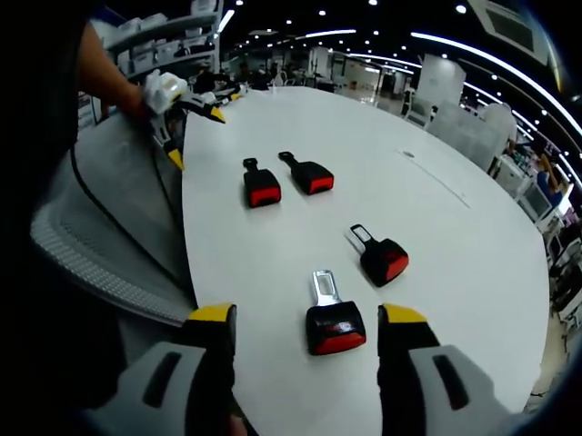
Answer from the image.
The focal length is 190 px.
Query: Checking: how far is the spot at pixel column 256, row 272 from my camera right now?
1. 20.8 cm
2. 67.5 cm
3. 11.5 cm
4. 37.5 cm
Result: 1
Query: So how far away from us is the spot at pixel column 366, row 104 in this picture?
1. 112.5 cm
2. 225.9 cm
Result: 1
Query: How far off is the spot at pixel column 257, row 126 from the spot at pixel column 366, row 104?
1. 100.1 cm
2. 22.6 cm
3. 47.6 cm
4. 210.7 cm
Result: 1
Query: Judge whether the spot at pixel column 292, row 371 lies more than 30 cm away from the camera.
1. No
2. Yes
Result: 1
